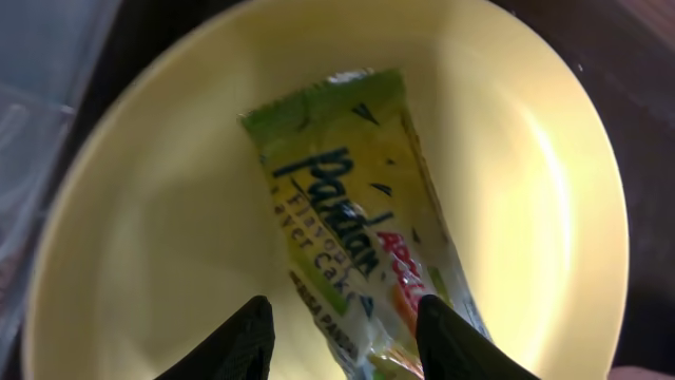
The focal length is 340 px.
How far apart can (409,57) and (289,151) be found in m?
0.047

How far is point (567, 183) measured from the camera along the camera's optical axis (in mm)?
125

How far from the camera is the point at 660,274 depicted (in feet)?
0.583

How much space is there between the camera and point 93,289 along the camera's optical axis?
0.080m

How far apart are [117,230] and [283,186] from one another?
0.041 meters

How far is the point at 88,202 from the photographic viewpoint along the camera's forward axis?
0.072 metres

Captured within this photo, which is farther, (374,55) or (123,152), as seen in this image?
(374,55)

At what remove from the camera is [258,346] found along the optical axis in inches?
3.45

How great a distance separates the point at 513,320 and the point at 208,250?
0.118m

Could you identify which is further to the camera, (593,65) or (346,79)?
(593,65)

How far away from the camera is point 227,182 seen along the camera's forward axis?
0.094 meters

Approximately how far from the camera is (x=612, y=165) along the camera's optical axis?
0.392ft

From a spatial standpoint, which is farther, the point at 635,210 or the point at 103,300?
the point at 635,210

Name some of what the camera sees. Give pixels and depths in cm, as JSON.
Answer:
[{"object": "round yellow plate", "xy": [148, 211], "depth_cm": 8.4}, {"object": "green-and-orange wrapper", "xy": [353, 201], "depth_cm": 9.5}]

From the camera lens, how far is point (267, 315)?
0.310 feet

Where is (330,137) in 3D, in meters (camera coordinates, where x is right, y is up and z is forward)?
(-0.003, 0.014, 0.094)

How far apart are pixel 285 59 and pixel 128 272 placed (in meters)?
0.067

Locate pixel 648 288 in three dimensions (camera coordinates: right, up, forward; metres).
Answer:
(0.159, -0.051, 0.175)
